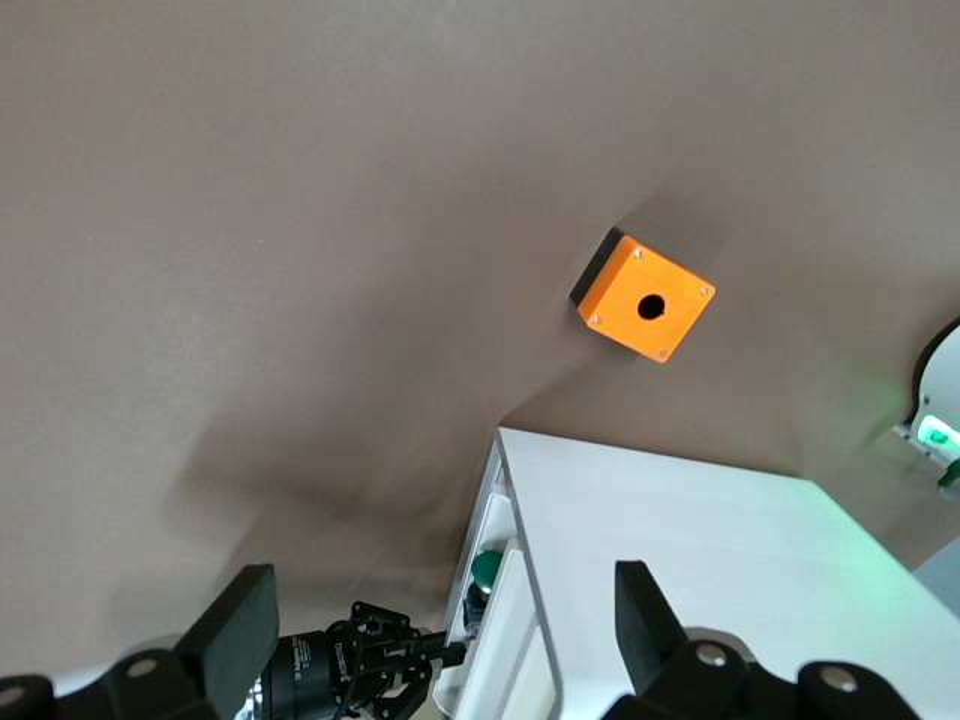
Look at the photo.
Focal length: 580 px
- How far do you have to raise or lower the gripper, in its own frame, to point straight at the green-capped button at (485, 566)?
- 169 millimeters down
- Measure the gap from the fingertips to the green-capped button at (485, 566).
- about 390 millimeters
